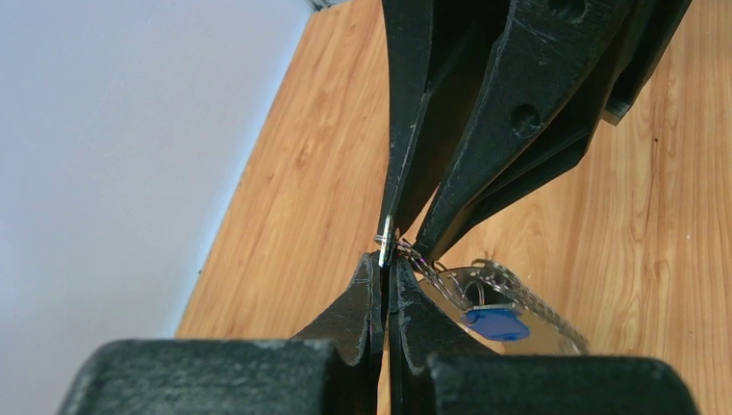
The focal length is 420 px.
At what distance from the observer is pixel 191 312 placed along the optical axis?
676mm

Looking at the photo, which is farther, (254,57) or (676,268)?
(254,57)

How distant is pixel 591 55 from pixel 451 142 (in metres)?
0.073

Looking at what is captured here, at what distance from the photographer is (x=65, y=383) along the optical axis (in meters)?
0.594

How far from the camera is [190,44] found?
72.5 cm

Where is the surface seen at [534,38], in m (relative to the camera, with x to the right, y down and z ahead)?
(0.036, -0.036, 0.087)

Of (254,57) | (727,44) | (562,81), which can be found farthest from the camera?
(254,57)

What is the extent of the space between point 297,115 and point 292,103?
4.1 cm

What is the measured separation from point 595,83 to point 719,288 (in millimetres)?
286

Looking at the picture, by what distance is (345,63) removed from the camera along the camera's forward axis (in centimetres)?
72.9

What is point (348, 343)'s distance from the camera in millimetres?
76

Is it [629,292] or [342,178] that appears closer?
[629,292]

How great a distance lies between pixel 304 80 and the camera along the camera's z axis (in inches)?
30.93

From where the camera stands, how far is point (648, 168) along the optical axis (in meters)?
0.353

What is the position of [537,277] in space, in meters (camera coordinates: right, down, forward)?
(0.157, 0.064, 0.371)

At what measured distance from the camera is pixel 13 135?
0.555 meters

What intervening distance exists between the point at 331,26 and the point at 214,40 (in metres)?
0.219
